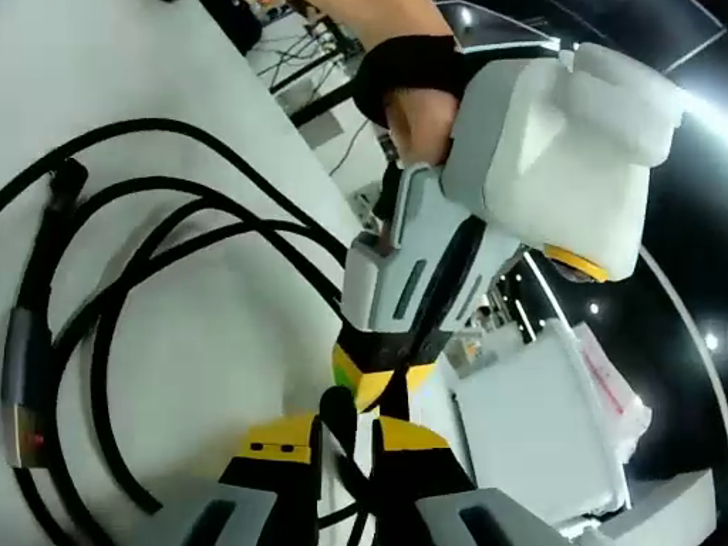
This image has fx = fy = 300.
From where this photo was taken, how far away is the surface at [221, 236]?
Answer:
roughly 0.120 metres
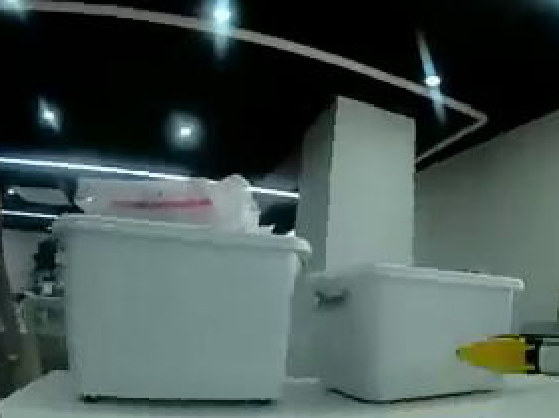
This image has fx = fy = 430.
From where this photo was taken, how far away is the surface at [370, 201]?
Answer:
roughly 3.106 metres
